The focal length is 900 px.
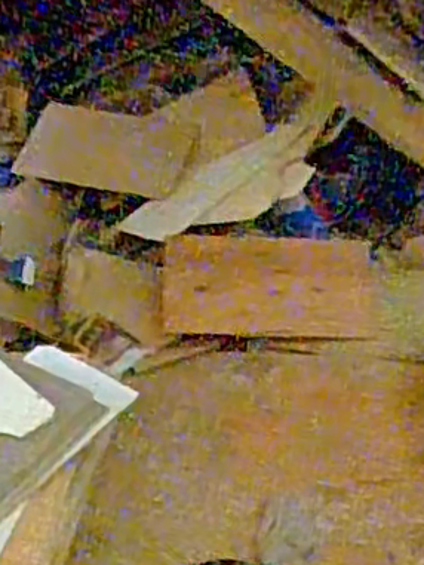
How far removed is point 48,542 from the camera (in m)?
0.792

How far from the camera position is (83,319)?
3.604 feet

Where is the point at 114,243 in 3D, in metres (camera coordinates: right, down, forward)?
(-0.122, -0.047, 1.147)

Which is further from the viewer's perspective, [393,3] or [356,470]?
[393,3]

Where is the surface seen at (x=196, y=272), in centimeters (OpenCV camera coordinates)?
(-1.9, -1.2, 110.6)

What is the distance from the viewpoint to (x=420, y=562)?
80.3 cm

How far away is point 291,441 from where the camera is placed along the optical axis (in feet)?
3.110

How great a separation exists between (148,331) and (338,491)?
31.5 centimetres

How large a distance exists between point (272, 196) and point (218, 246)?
89mm

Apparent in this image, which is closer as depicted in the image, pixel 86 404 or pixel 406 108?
pixel 86 404

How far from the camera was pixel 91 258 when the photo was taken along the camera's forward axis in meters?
1.141

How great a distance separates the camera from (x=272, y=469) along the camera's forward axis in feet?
3.021

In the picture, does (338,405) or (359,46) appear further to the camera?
(359,46)

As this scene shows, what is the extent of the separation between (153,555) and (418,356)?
0.372 metres

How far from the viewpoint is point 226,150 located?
1.160 m

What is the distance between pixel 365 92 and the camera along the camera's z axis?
1.098 metres

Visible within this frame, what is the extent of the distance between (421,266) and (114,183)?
0.404 metres

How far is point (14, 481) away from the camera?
0.793m

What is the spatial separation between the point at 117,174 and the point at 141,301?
0.182 m

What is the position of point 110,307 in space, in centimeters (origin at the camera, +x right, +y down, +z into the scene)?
(-12.4, 3.2, 110.4)

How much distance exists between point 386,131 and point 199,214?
0.247 m

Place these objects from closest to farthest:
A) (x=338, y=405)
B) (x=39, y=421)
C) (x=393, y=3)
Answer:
1. (x=39, y=421)
2. (x=338, y=405)
3. (x=393, y=3)

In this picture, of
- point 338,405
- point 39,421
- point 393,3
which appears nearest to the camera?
point 39,421
